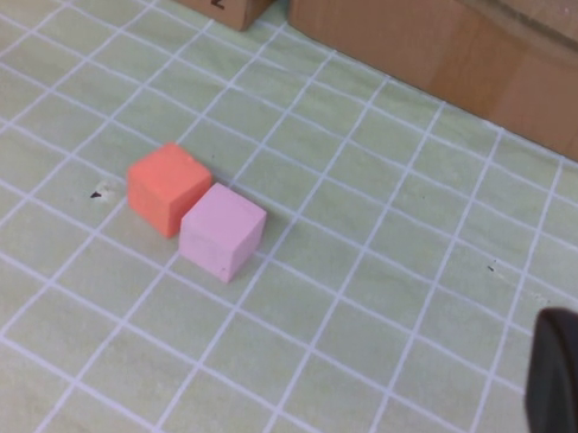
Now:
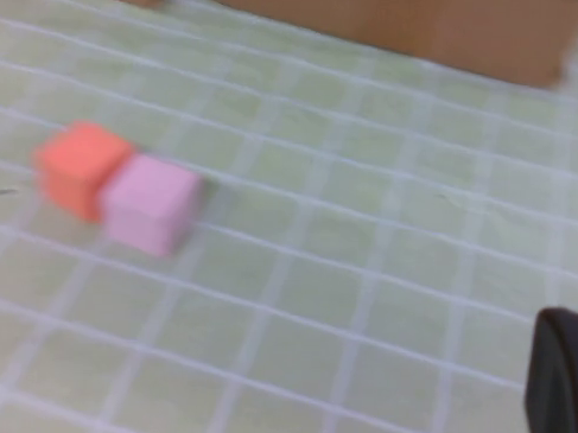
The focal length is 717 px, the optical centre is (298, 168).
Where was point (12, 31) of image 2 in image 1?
[111, 35]
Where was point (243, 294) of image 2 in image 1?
[294, 332]
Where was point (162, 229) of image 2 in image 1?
[230, 260]
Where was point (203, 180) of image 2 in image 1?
[269, 215]
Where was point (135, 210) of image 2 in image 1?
[210, 239]
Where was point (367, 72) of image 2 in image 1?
[435, 128]
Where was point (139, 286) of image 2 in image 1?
[201, 307]
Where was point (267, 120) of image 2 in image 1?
[335, 161]
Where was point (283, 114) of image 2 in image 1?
[350, 158]
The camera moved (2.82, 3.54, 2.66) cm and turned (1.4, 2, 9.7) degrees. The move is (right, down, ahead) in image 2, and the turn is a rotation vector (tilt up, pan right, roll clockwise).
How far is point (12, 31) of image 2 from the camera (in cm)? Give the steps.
In image 1: (111, 35)
Lens distortion: small
Without the rotation = (111, 35) rotated by (-1.4, -2, -9.7) degrees = (66, 87)
Shift in y = 87 - 31 = 56 px
Pixels from centre = 87 - 168 = -81 px
Depth = (focal length * move down - pixels from centre * move ahead) / shift = (717 * 3.54 - (-81) * 2.66) / 56 = (2538.18 - (-215.46)) / 56 = 2753.64 / 56 = 49.2 cm
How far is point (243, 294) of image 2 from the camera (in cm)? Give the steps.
In image 1: (294, 332)
Lens distortion: small
Without the rotation = (294, 332) rotated by (-1.4, -2, -9.7) degrees = (298, 351)
Shift in y = 351 - 294 = 57 px
Pixels from centre = 351 - 168 = 183 px
Depth = (focal length * move down - pixels from centre * move ahead) / shift = (717 * 3.54 - 183 * 2.66) / 57 = (2538.18 - 486.78) / 57 = 2051.4 / 57 = 36.0 cm
